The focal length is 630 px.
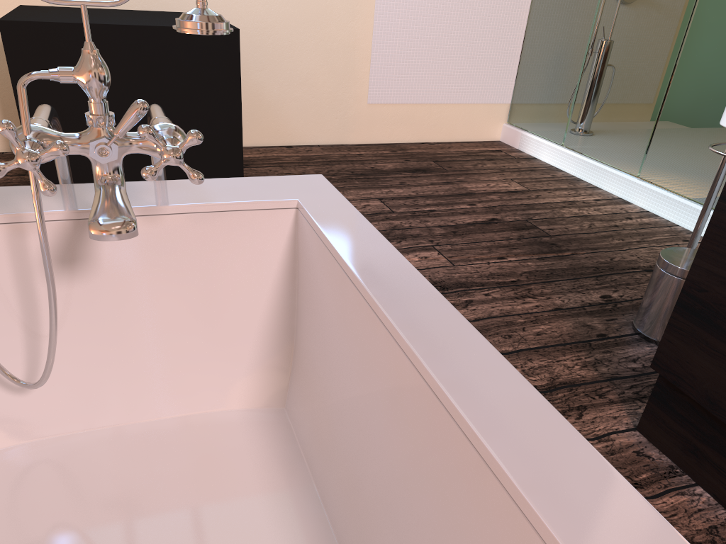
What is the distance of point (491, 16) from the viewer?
13.4 feet

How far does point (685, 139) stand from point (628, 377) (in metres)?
1.75

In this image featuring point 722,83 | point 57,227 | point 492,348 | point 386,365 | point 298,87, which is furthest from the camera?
point 298,87

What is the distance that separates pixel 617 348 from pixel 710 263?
72 cm

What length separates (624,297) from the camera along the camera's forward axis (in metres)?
2.36

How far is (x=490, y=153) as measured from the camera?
420 centimetres

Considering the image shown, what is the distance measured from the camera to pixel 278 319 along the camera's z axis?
1.15 metres

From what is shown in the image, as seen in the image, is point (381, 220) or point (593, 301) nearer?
point (593, 301)

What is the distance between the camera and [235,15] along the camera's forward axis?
357 cm

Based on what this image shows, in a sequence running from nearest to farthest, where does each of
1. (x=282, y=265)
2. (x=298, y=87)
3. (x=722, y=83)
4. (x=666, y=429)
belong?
(x=282, y=265) → (x=666, y=429) → (x=722, y=83) → (x=298, y=87)

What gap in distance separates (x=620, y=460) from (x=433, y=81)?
10.5 feet

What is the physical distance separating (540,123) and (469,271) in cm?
209

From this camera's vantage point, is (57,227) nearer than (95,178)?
No

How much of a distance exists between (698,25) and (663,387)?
222 cm

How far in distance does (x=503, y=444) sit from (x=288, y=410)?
659 millimetres

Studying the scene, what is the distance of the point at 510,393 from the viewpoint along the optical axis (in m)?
0.62

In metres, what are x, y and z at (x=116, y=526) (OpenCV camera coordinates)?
(-0.36, 0.33, 0.91)

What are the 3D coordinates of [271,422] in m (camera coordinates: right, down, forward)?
(-0.17, 0.23, 1.13)

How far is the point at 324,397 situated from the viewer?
101 centimetres

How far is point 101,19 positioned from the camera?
2568mm

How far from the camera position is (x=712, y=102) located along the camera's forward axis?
2.91 metres

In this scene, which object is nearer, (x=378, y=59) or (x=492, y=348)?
(x=492, y=348)

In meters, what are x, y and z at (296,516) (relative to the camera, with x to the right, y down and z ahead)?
(-0.10, 0.33, 0.95)
